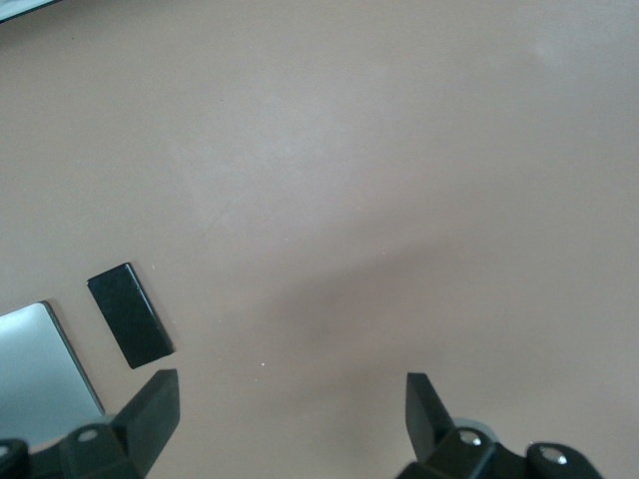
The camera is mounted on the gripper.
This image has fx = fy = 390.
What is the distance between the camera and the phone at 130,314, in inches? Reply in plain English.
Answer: Along the camera's viewing axis, the phone at 130,314 is 23.4 inches out.
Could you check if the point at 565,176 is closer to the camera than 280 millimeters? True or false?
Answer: false
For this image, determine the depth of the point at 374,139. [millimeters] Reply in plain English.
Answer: The distance between the lens and the point at 374,139 is 566 millimeters.
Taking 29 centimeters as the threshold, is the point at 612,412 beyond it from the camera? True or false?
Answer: true
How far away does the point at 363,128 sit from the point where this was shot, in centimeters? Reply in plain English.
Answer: Along the camera's viewing axis, the point at 363,128 is 56.4 centimeters out.
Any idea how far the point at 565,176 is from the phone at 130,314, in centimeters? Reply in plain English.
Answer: A string stretched from the point at 565,176 to the phone at 130,314 would measure 69.6 centimeters.
